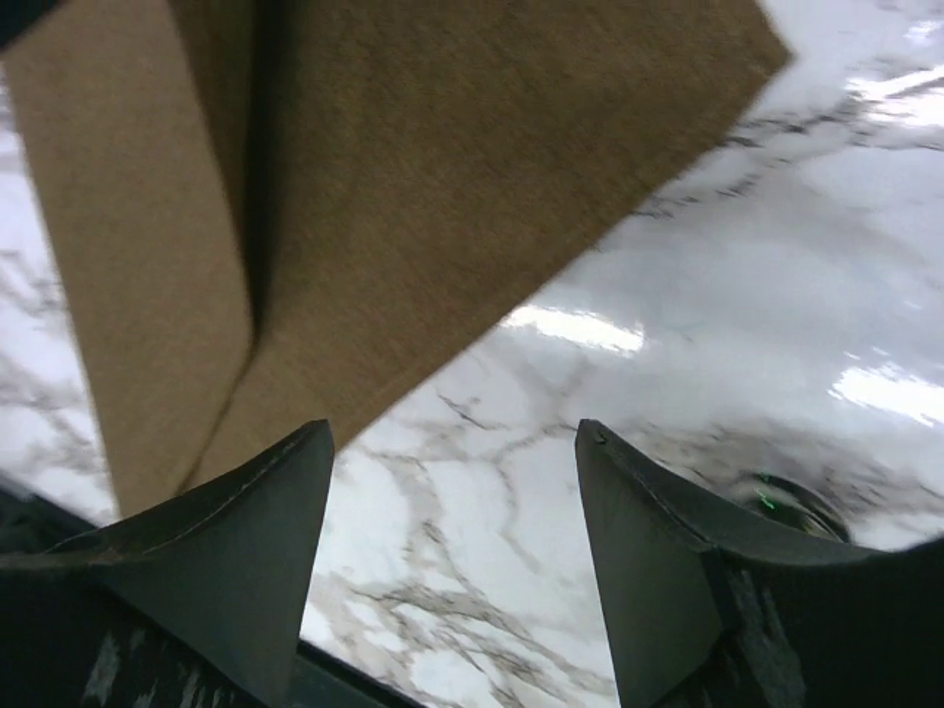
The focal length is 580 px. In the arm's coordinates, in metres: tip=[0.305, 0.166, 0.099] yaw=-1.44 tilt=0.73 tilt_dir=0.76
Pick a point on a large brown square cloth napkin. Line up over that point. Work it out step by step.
Large brown square cloth napkin: at (443, 177)
Where the gripper would land: (561, 350)
Gap right in the picture ~ -0.048 m
Gap up in the picture ~ 0.063 m
Picture right, in the arm's axes = (cos(yaw), sin(yaw)) = (cos(-1.44), sin(-1.44)) = (0.130, -0.991)
Picture up, in the arm's axes = (-sin(yaw), cos(yaw)) = (0.991, 0.130)
Move = gap right * picture right + gap up * picture up = -0.048 * (0.130, -0.991) + 0.063 * (0.991, 0.130) = (0.056, 0.056) m
Goal = tip + move = (0.305, 0.166) + (0.056, 0.056) = (0.361, 0.222) m
Distance to move = sqrt(0.056**2 + 0.056**2) = 0.079 m
Lined up already (within 0.02 m)? 0.079 >= 0.02, so no
